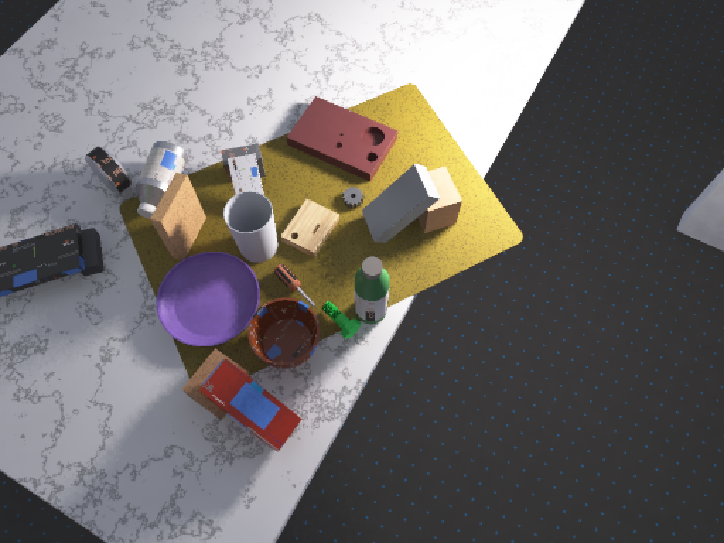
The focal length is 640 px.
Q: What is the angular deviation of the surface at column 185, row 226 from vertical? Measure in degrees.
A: 0
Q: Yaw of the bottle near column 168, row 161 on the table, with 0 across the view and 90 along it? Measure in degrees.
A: 78
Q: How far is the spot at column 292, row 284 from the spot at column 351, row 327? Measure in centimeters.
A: 12.7
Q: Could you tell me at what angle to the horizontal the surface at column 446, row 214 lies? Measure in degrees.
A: 90
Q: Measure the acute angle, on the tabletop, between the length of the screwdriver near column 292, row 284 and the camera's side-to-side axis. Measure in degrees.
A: 48
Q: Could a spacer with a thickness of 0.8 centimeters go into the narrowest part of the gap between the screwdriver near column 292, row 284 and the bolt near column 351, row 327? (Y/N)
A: Y
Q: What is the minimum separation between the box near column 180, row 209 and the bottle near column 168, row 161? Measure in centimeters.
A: 4.1
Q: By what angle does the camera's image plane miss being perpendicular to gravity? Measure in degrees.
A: 25
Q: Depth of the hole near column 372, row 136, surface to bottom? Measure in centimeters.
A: 1.5
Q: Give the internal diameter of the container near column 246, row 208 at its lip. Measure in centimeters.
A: 7.4
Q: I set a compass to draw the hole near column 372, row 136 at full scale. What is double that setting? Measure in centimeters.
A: 4.3
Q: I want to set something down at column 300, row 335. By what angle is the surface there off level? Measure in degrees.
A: 1
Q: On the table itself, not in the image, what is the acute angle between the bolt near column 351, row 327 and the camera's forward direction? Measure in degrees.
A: 45
